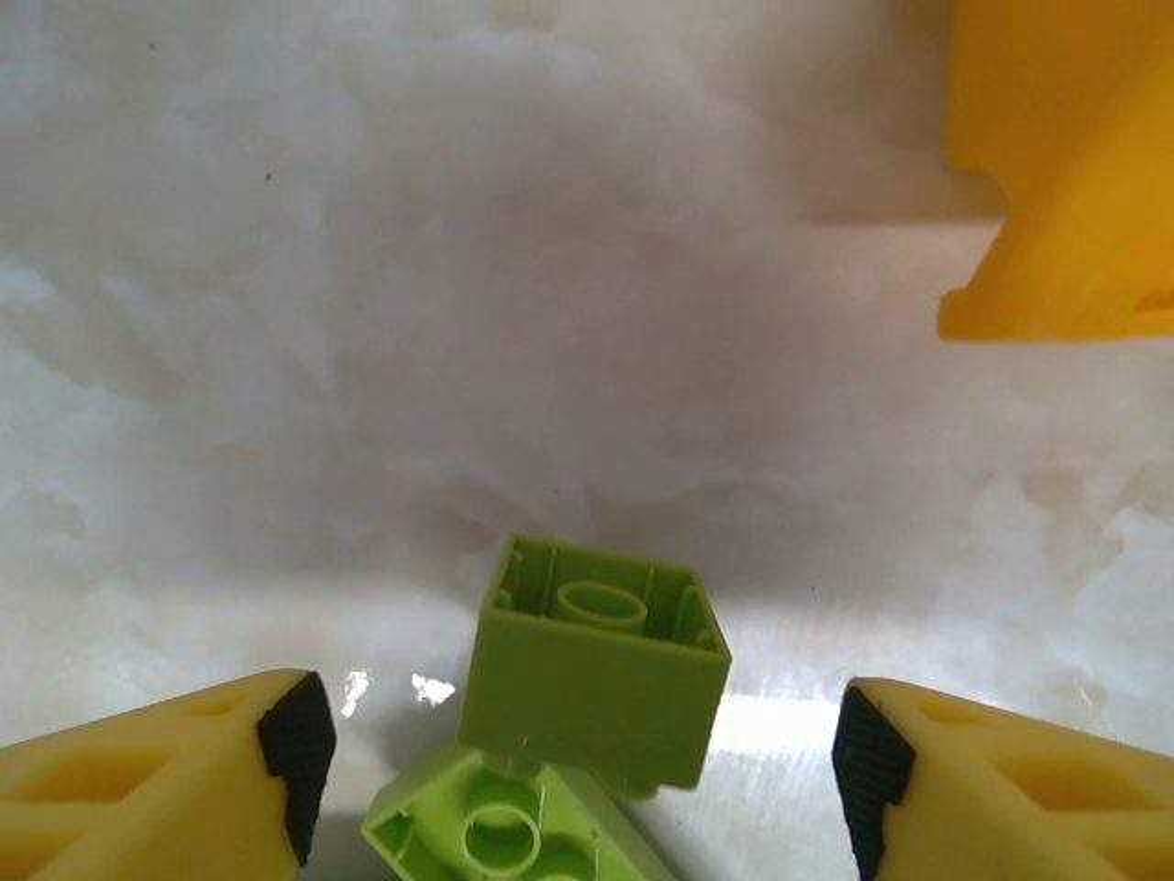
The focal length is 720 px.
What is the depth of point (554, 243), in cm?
11.0
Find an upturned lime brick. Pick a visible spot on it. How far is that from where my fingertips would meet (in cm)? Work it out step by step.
Where the fingertips would meet: pixel (581, 710), depth ≈ 9.4 cm
Upturned lime brick: pixel (597, 663), depth ≈ 8.8 cm
Ahead = object depth - fingertip depth = 8.8 - 9.4 = -0.6 cm
Right of the fingertips ≈ 0.2 cm
Down from the fingertips ≈ -0.8 cm
Straight-line distance = √(ahead² + right² + down²) = √((-0.6)² + 0.2² + (-0.8)²) = 1.0 cm
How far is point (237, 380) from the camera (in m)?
0.115
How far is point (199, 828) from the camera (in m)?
0.064
